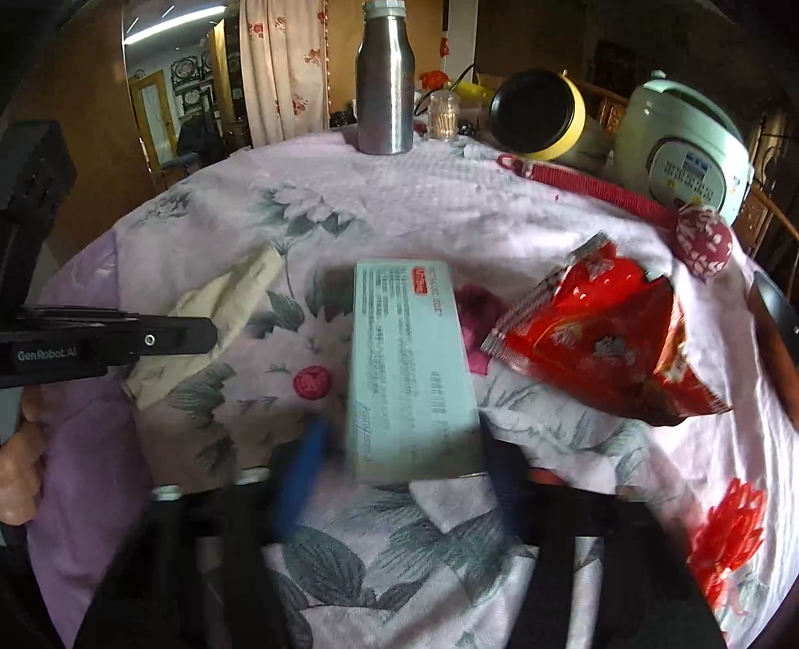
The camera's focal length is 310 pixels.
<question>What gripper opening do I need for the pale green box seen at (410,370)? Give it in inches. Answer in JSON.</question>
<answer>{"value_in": 1.8}</answer>
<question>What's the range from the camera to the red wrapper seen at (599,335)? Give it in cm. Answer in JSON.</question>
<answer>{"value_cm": 12.1}</answer>
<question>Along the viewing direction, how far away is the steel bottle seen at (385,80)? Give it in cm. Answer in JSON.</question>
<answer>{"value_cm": 25.8}</answer>
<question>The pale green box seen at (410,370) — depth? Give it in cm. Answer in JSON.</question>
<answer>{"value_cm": 11.5}</answer>
